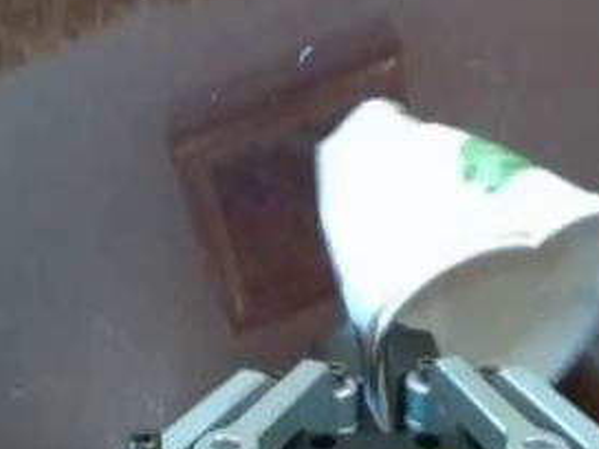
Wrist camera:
Work out how far the spot at pixel (287, 236) is from the spot at pixel (86, 282).
(A) 2 centimetres (B) 10 centimetres (C) 5 centimetres
Answer: (B) 10 centimetres
Work out how far the spot at pixel (3, 419) is from the cup seen at (459, 238).
(A) 12 centimetres (B) 34 centimetres (C) 7 centimetres (D) 20 centimetres
Answer: (D) 20 centimetres
Work out how far the spot at pixel (584, 148) is from the spot at pixel (536, 274).
(A) 21 centimetres (B) 11 centimetres (C) 39 centimetres
Answer: (B) 11 centimetres
